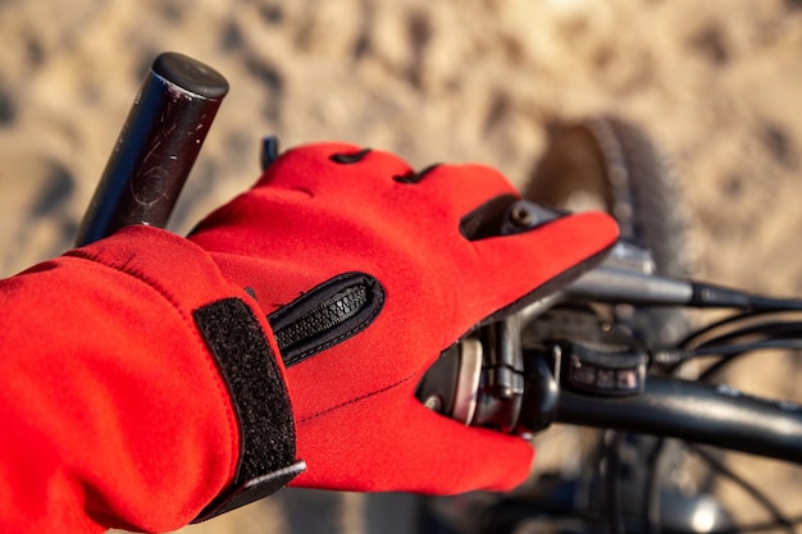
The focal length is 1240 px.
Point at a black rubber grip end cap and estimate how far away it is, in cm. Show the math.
Location: (191, 76)
Edge pixels: (155, 59), (227, 91)
Size in pixels = sqrt((227 - 155)^2 + (91 - 59)^2) = 79 px
Real size: about 2.8 cm
Distance = focal length * real size / size in pixels = 1240 * 2.8 / 79 = 43.9 cm
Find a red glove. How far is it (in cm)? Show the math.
Location: (386, 306)
Edge pixels: (340, 145), (443, 491)
Size in pixels = sqrt((443 - 340)^2 + (491 - 145)^2) = 361 px
Real size: about 12.3 cm
Distance = focal length * real size / size in pixels = 1240 * 12.3 / 361 = 42.2 cm
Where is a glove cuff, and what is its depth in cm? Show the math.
Location: (224, 347)
Edge pixels: (145, 227), (288, 480)
Size in pixels = sqrt((288 - 145)^2 + (480 - 227)^2) = 291 px
Real size: about 8.5 cm
Distance = focal length * real size / size in pixels = 1240 * 8.5 / 291 = 36.2 cm
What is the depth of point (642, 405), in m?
0.46
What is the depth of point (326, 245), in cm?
42.2
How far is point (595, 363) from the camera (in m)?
0.45
